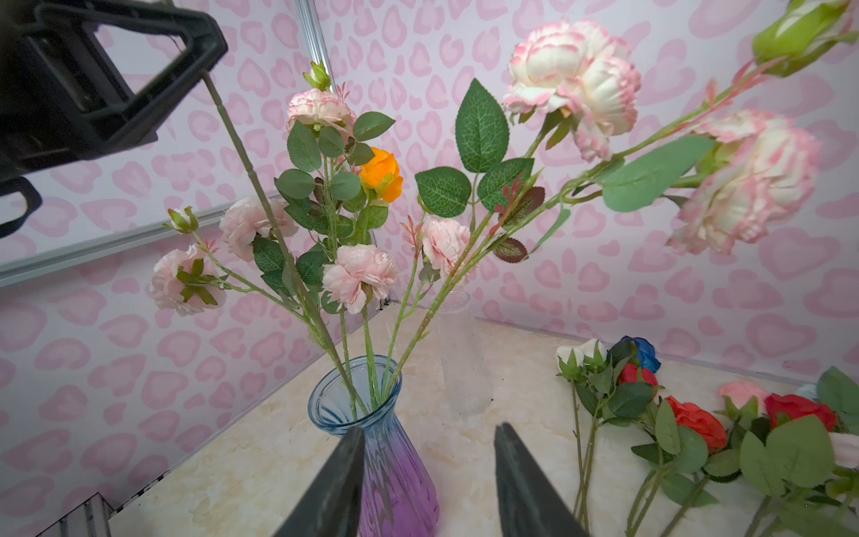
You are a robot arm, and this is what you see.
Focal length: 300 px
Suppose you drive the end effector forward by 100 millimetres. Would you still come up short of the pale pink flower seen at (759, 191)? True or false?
False.

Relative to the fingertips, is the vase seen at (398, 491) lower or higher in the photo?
The vase seen at (398, 491) is lower in the photo.

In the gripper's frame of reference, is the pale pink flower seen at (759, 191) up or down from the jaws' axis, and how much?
The up/down offset of the pale pink flower seen at (759, 191) from the tool axis, in the gripper frame, is 55 millimetres up.

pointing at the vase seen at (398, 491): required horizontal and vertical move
Adjust 29 millimetres to the left and 273 millimetres down.

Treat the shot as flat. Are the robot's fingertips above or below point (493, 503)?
The robot's fingertips appear above point (493, 503) in the shot.

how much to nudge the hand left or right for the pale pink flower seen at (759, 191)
Maybe 158 millimetres to the right.

